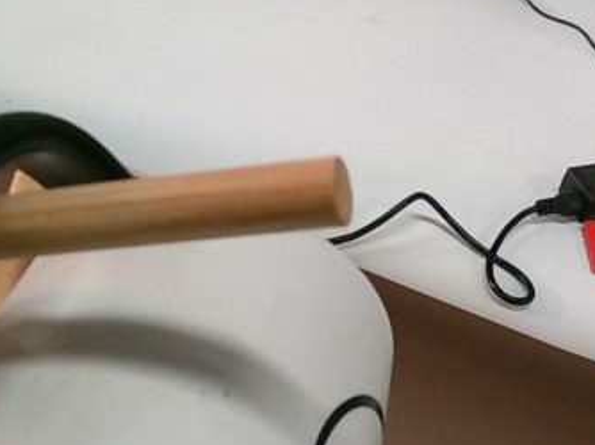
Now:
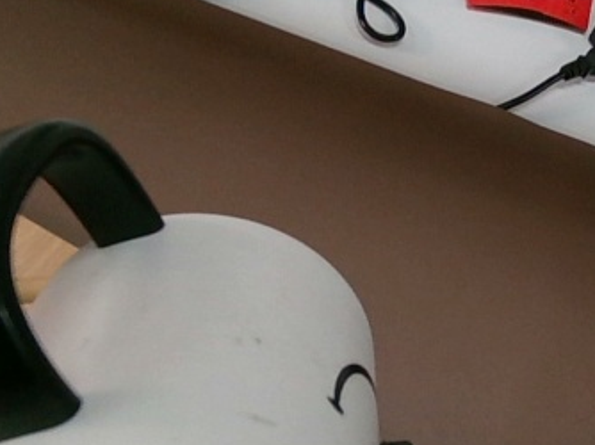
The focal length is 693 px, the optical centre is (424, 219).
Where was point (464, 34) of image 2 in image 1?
[592, 299]
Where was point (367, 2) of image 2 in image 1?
[496, 265]
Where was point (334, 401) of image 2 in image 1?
moved
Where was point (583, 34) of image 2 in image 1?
out of view
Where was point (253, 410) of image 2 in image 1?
moved
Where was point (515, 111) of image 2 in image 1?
out of view
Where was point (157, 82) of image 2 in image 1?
hidden
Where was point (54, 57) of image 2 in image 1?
hidden
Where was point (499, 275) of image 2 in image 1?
out of view
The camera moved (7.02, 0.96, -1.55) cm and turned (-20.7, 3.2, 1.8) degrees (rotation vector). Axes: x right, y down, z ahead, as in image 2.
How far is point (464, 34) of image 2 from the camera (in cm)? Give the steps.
In image 1: (592, 299)
Lens distortion: small
Corrected for the turn = (592, 299) rotated by (20.7, -3.2, -1.8) degrees = (553, 40)
Parallax in x = 553 - 464 = 89 px
Pixels from centre = 553 - 424 = 129 px
Depth = (focal length · move right - pixels from centre · move ahead) / parallax = (693 · 7.02 - 129 · (-1.55)) / 89 = (4864.86 - (-199.95)) / 89 = 5064.81 / 89 = 56.9 cm
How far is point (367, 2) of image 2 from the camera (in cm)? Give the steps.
In image 1: (496, 265)
Lens distortion: small
Corrected for the turn = (496, 265) rotated by (20.7, -3.2, -1.8) degrees = (456, 7)
Parallax in x = 456 - 367 = 89 px
Pixels from centre = 456 - 424 = 32 px
Depth = (focal length · move right - pixels from centre · move ahead) / parallax = (693 · 7.02 - 32 · (-1.55)) / 89 = (4864.86 - (-49.6)) / 89 = 4914.46 / 89 = 55.2 cm
